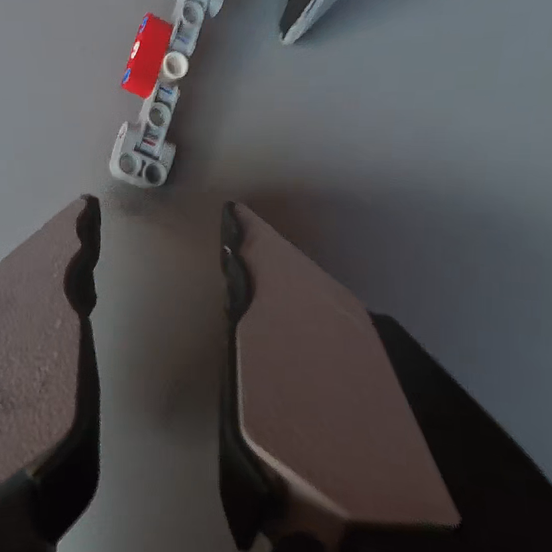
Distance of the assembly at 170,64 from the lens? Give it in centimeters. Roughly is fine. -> Depth: 15 centimeters.
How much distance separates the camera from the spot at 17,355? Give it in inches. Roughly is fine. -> That's 3 inches.
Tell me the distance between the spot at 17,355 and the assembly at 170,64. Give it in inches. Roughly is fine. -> 4 inches
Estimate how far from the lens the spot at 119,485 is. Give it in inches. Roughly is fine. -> It's roughly 6 inches from the lens.
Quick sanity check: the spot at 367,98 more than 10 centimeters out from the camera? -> yes
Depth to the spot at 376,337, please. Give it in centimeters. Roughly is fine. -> The spot at 376,337 sits about 9 centimeters away.
